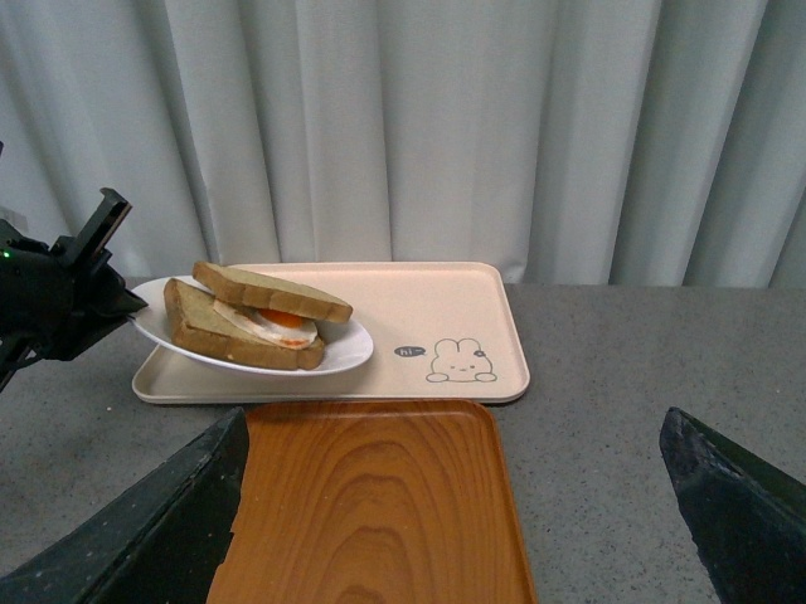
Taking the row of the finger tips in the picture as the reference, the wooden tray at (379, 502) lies below it.
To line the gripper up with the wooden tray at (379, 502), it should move 0.026 metres to the left and 0.238 metres down.
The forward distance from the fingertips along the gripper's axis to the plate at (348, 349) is 0.337 metres.
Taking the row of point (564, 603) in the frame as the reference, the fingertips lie above it.
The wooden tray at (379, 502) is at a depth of 0.367 metres.
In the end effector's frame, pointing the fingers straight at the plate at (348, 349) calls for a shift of 0.065 metres to the left and 0.217 metres down.
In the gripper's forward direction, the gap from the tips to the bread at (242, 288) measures 0.308 metres.
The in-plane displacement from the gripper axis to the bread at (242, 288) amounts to 0.149 metres to the left and 0.134 metres down.
